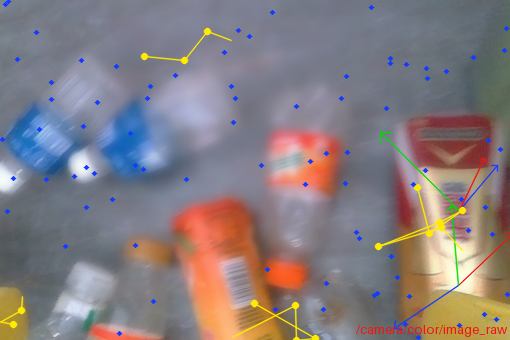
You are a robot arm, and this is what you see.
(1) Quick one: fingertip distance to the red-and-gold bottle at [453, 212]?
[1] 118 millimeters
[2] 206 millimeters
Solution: 2
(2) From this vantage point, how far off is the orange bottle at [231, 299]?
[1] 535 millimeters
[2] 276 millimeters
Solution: 2
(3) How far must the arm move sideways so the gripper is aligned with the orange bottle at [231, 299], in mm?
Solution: 6 millimeters to the right
